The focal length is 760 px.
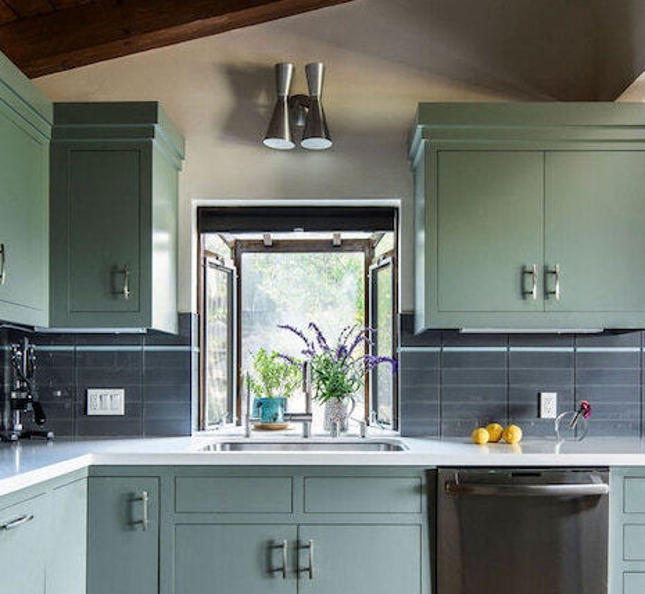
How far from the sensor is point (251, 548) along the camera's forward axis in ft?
8.44

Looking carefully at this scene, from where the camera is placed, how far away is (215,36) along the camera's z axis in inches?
133

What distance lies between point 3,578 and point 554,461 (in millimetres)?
1689

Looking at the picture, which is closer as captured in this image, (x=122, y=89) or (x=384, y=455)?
(x=384, y=455)

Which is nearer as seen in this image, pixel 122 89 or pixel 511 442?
pixel 511 442

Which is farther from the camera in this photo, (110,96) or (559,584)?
(110,96)

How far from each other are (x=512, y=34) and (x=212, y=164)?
1425 mm

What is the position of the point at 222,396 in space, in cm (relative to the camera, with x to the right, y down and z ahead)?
(-47, 46, 357)

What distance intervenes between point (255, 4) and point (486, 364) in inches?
68.9

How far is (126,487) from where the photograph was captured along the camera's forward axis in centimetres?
260

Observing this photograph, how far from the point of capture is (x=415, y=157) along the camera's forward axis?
314 cm

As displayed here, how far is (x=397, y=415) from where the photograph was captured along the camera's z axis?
328 cm

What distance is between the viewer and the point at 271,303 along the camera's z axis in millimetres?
3663

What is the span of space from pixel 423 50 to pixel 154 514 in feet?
7.22

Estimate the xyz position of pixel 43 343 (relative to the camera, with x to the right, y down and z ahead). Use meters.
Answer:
(-1.17, 0.20, 3.25)

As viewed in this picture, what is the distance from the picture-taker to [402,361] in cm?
319

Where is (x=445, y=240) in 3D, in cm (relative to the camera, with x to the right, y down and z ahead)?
(47, -21, 289)

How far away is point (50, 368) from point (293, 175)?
131cm

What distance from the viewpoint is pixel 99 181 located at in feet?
9.64

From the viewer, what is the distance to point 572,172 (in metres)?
2.88

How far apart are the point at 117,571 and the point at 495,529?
4.22 feet
